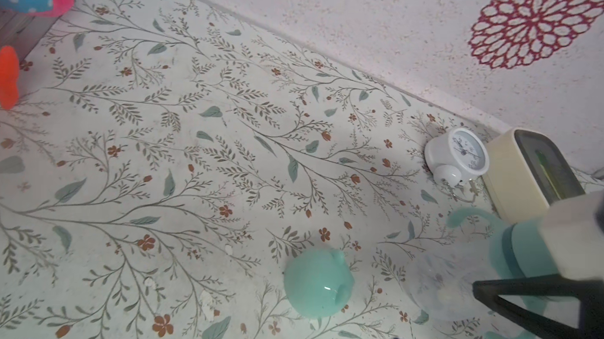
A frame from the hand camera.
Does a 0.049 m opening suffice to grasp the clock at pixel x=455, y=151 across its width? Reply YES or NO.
NO
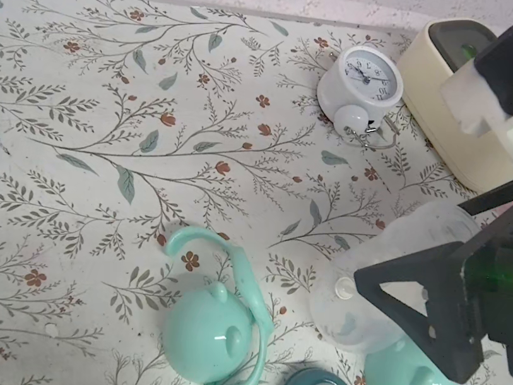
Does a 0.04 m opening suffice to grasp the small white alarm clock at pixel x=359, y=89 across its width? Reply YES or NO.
NO
